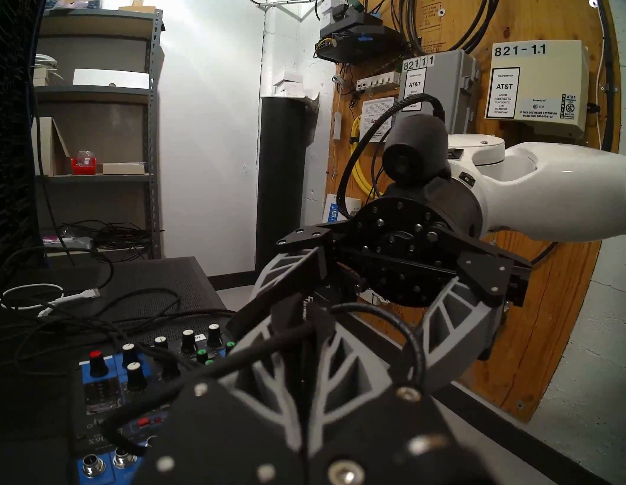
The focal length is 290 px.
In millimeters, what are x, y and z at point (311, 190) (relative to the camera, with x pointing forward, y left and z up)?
(1752, 5, 317)

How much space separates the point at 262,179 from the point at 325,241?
161.5cm

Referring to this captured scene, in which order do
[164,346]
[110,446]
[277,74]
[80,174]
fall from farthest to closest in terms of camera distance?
1. [277,74]
2. [80,174]
3. [164,346]
4. [110,446]

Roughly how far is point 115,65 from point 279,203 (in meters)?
1.15

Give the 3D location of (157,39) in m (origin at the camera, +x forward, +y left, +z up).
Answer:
(1.142, 0.692, 0.918)

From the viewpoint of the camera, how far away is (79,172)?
3.652ft

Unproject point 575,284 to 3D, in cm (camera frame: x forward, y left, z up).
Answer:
(68.7, -72.6, -11.0)

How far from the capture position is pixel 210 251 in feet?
5.94

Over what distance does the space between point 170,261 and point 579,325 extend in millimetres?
1060

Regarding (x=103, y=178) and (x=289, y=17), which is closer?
(x=103, y=178)

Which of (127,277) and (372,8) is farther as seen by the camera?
(372,8)

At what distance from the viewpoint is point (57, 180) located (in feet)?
3.46

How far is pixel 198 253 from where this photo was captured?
176.7cm

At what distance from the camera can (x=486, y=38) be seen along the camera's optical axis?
0.80 metres

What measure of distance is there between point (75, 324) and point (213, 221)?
5.095 ft

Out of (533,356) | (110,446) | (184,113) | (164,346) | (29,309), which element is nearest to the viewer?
(110,446)

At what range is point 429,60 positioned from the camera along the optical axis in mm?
850

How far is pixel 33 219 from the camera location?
1.772ft

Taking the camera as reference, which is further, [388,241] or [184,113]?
[184,113]

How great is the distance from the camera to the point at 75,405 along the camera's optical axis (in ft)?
0.53

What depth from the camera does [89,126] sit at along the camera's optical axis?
1290 mm

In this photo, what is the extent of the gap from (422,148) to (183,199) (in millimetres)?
1689

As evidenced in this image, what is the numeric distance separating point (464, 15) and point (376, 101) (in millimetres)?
451
